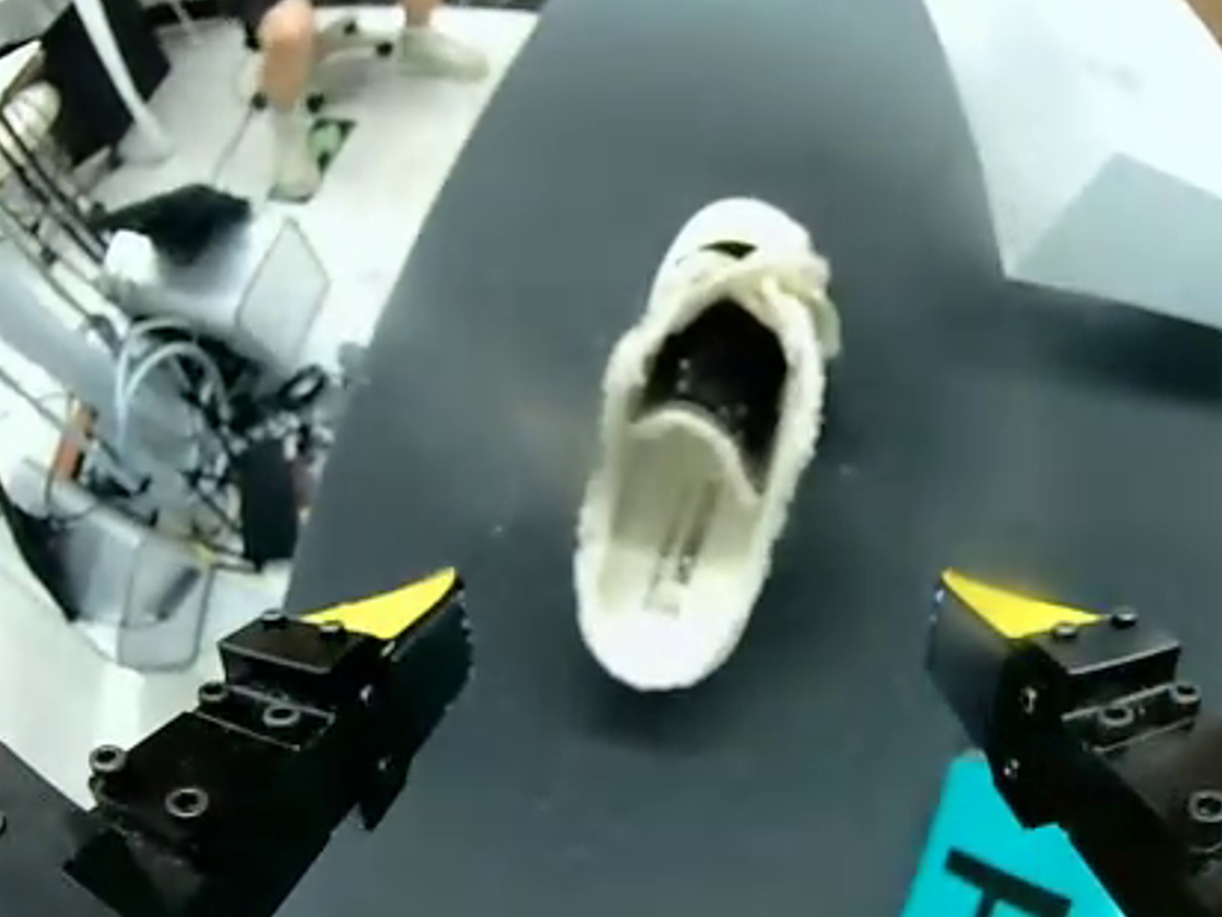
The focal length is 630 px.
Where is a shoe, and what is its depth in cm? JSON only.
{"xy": [719, 375], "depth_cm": 27.9}
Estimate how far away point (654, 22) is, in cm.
49.2
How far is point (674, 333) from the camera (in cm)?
28.2
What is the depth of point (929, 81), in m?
0.506
